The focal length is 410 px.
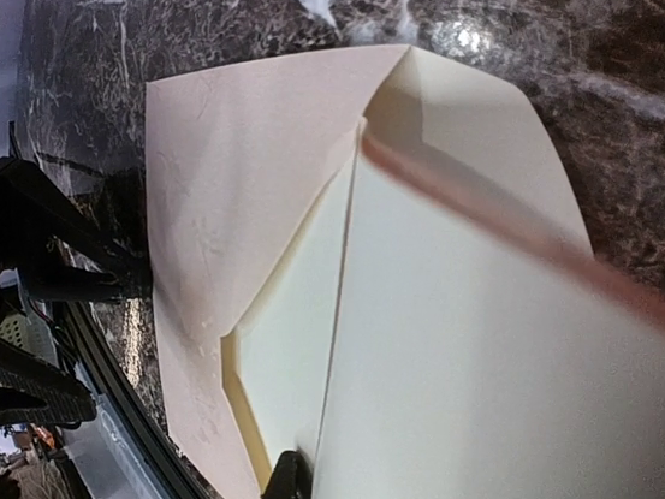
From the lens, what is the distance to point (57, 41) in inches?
8.49

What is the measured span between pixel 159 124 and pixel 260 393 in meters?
0.094

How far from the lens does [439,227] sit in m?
0.062

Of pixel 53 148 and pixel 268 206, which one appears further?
pixel 53 148

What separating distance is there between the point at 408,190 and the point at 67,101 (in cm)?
23.5

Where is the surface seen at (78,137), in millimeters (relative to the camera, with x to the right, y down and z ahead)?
(-141, -64, 195)

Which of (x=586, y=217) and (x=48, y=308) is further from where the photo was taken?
(x=48, y=308)

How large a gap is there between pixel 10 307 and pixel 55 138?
0.458ft

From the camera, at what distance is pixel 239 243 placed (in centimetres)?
10.0

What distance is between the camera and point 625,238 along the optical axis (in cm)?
5.1

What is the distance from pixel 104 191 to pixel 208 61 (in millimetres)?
106

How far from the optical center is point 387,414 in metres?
0.071

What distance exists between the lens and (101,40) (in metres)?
0.158

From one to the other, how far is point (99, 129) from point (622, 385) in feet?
0.691

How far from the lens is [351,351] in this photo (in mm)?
77

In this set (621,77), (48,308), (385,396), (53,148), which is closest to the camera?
(621,77)

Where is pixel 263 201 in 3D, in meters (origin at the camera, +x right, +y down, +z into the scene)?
(-0.015, -0.011, 0.092)

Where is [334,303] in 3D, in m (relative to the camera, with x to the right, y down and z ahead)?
(0.000, 0.010, 0.079)

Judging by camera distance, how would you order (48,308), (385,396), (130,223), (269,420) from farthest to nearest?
(48,308), (130,223), (269,420), (385,396)

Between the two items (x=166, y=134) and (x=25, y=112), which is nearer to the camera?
(x=166, y=134)

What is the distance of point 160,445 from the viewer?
0.192m

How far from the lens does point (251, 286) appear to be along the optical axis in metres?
0.098

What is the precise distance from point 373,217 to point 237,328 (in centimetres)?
5.5
